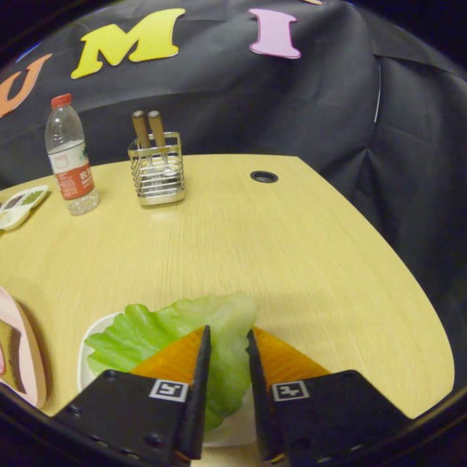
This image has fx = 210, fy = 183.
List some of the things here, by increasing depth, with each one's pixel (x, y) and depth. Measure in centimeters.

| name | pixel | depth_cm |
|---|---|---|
| wooden handled utensil | [139, 121] | 16.9 |
| wooden handled utensil | [154, 118] | 18.0 |

